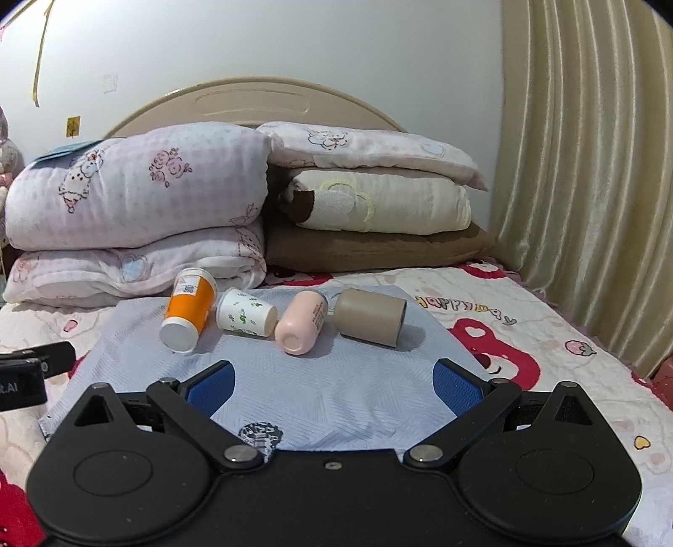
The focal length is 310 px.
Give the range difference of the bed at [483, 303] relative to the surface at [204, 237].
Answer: 10.1cm.
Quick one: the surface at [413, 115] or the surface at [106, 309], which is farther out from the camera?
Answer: The surface at [413, 115].
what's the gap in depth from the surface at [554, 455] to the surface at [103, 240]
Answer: 45.7cm.
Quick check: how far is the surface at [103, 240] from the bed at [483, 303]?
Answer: 84.3cm.
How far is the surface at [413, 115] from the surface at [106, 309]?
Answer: 122.9cm.
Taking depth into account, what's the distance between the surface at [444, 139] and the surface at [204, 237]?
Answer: 107.6cm.
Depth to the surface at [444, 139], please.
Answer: 116.1cm.
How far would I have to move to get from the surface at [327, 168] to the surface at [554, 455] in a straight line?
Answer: 73.6cm.
